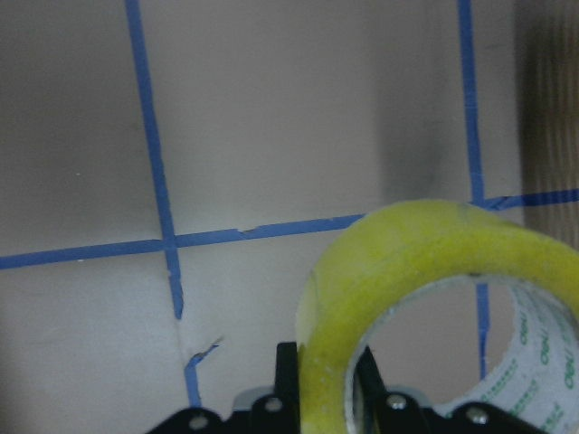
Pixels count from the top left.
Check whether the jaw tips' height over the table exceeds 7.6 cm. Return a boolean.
true

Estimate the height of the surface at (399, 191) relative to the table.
0.0 cm

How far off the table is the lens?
32.2 cm

